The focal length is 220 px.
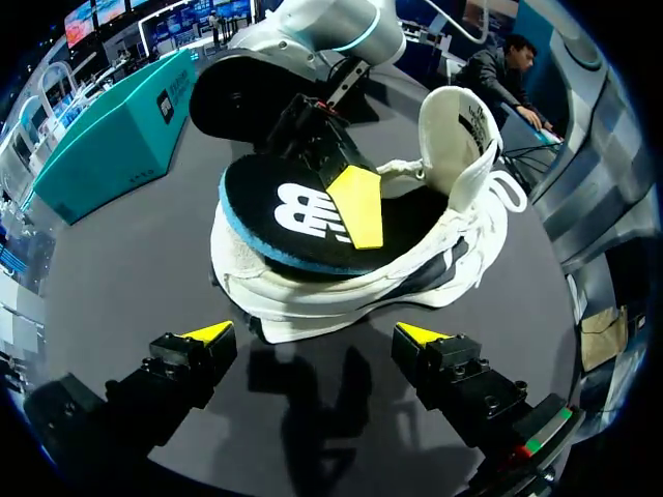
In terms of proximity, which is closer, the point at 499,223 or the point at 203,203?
the point at 499,223

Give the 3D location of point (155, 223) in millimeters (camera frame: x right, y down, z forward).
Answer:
(-214, -32, 217)

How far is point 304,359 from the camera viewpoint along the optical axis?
16.7 centimetres

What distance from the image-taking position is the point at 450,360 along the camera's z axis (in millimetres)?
62

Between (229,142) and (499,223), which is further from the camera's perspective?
(229,142)

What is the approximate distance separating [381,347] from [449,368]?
0.121 meters

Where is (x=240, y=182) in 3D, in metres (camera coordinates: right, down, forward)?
(-0.034, -0.027, 0.082)

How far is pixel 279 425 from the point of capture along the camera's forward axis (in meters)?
0.138

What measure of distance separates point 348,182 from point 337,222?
0.020 m

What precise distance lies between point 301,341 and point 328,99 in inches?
7.25

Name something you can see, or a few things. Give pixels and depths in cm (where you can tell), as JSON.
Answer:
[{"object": "insole", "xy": [291, 212], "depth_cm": 8.9}, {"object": "shoe", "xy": [435, 260]}]

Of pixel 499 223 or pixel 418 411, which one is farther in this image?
pixel 499 223

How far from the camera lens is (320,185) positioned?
112 millimetres

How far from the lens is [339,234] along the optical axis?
10.0cm

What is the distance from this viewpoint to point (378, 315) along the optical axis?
0.610 feet

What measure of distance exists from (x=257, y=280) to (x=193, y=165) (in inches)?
10.57

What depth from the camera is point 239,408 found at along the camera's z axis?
142 mm

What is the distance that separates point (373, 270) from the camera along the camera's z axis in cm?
10.0
